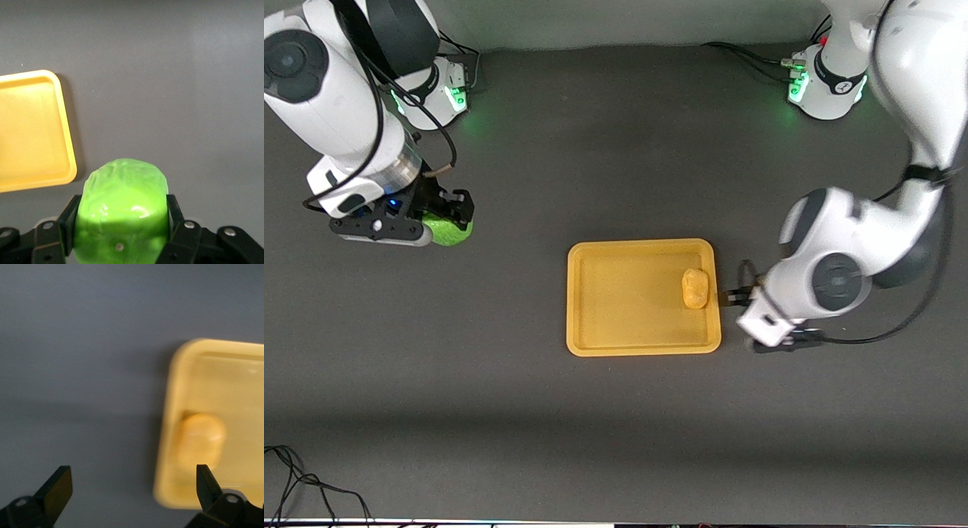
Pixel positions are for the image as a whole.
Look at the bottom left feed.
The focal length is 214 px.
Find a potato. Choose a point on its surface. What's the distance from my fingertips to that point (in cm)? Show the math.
Where the fingertips would meet: pixel (134, 478), depth ≈ 16.4 cm
Potato: pixel (201, 439), depth ≈ 27.8 cm
Forward = object depth − fingertip depth = 27.8 − 16.4 = 11.4 cm
Right of the fingertips ≈ 8.0 cm
Down from the fingertips ≈ -0.8 cm
Total distance = √(forward² + right² + down²) = √(11.4² + 8.0² + (-0.8)²) = 13.9 cm
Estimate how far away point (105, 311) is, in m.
0.260
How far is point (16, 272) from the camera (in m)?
0.241
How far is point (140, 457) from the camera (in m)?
0.343
